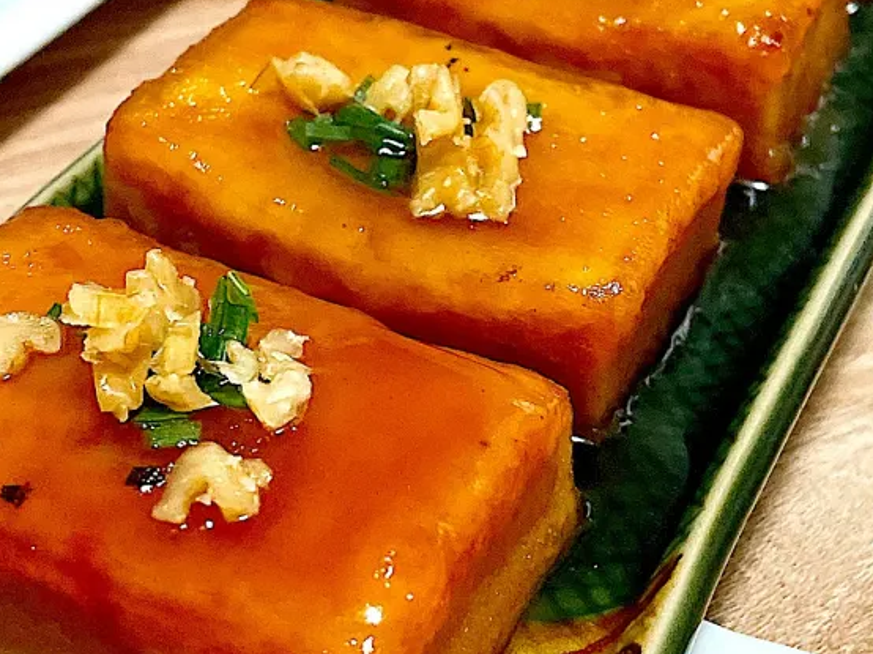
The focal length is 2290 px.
estimated 3D distance, the fried tofu block @ (x=196, y=601) to the green onion garnish @ (x=363, y=137) (m) ... 0.058
lens-to-fried tofu block @ (x=196, y=601) distance (m) ... 0.203
the green onion garnish @ (x=363, y=137) measured width (m) ... 0.014
the green onion garnish @ (x=363, y=137) z-depth (m) ... 0.240
